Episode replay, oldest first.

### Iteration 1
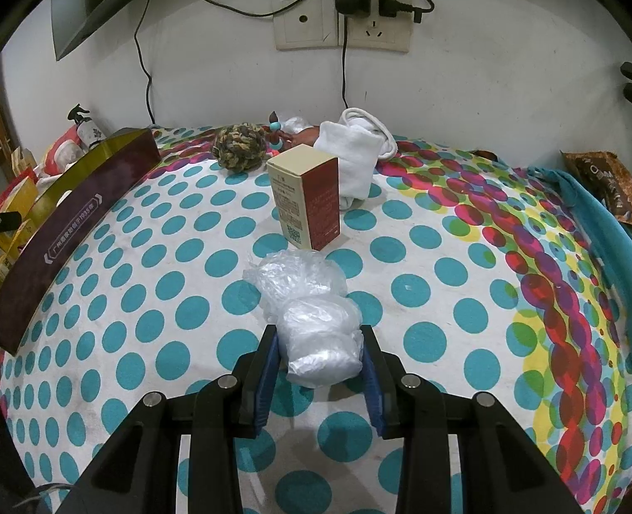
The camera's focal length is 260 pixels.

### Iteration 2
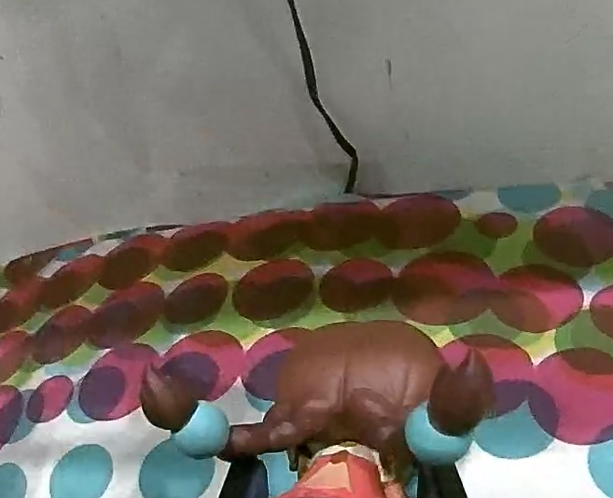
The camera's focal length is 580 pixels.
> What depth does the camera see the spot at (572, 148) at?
8.1 inches
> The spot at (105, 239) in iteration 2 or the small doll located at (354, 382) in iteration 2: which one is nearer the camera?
The small doll located at (354, 382) in iteration 2
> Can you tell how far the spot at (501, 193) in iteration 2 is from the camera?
8.3 inches
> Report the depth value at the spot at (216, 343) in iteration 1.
5.0 inches
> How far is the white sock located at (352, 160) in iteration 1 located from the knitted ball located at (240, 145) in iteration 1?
4.5 inches
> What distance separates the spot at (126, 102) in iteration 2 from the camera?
8.6 inches
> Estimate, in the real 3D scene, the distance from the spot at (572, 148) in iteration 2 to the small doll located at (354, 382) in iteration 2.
6.0 inches
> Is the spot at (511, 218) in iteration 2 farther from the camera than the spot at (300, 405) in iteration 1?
Yes
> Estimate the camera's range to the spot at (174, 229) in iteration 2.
9.7 inches
